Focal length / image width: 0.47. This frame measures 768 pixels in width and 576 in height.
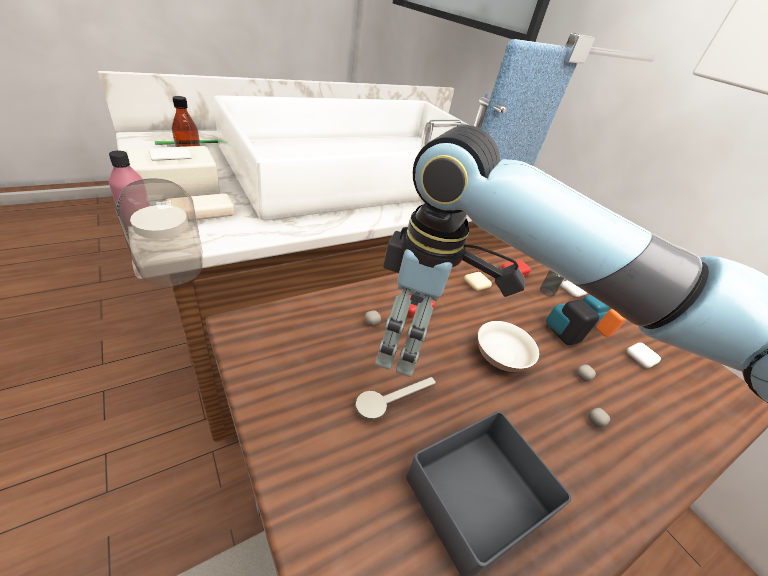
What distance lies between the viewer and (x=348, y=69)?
2781mm

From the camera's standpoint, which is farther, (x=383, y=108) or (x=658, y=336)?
(x=383, y=108)

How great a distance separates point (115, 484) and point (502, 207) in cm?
141.5

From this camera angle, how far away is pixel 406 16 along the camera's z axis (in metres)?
2.152

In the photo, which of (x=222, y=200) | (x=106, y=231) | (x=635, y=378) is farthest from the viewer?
(x=106, y=231)

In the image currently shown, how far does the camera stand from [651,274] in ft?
0.966

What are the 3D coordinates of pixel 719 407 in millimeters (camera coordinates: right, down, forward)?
(605, 216, 677)

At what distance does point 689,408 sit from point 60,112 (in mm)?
3064

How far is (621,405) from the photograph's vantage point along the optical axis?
0.645 metres

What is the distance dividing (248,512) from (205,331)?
638mm

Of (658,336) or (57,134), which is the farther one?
(57,134)

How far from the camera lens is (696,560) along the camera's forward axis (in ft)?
4.100

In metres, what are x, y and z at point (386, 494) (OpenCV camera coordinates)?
(0.003, 0.261, 0.474)

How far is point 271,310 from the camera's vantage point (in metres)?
0.685

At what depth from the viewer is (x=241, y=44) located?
236.5 centimetres

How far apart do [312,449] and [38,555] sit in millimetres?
1082

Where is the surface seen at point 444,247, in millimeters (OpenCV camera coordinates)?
(60, -40, 373)

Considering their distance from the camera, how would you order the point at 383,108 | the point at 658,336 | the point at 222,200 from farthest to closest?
the point at 383,108 > the point at 222,200 > the point at 658,336

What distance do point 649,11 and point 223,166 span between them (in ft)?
4.537

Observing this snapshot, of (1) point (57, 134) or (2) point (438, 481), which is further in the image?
(1) point (57, 134)

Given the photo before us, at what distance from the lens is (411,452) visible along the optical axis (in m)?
0.521

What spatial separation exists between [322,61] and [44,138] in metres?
1.771

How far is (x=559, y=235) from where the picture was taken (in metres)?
0.309
